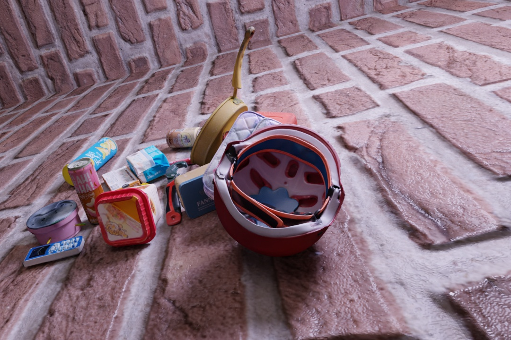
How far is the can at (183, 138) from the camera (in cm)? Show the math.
Edge pixels: (166, 135), (199, 132)
Actual size across the view: about 10.1 cm
Apparent size = sqrt((199 - 166)^2 + (135 - 132)^2) = 33 px
Focal length: about 430 px
Depth = focal length * actual size / apparent size = 430 * 10.1 / 33 = 131.6 cm
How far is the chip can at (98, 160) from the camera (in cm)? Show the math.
Edge pixels: (64, 179), (115, 142)
Actual size across the view: about 19.4 cm
Apparent size = sqrt((115 - 64)^2 + (179 - 142)^2) = 63 px
Depth = focal length * actual size / apparent size = 430 * 19.4 / 63 = 132.4 cm
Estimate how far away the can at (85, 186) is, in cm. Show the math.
Edge pixels: (74, 161), (97, 224)
Actual size across the view: about 15.4 cm
Apparent size = sqrt((97 - 74)^2 + (224 - 161)^2) = 67 px
Depth = focal length * actual size / apparent size = 430 * 15.4 / 67 = 98.8 cm
